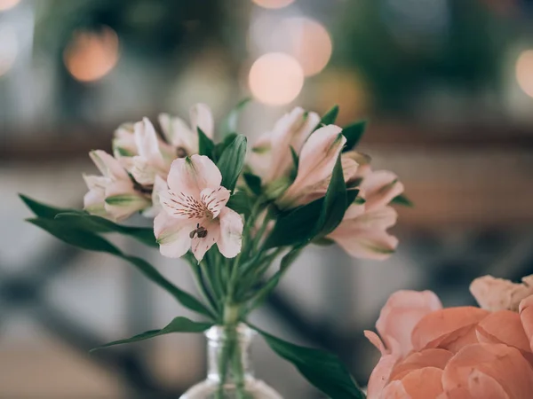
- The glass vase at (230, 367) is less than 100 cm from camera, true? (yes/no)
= yes
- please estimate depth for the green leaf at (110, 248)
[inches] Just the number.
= 23.2
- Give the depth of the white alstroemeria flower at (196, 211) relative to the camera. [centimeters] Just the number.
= 51.5
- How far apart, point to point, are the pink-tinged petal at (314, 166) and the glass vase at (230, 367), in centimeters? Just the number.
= 13.4
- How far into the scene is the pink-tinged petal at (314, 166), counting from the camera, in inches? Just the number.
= 21.4
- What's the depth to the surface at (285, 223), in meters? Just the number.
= 0.551
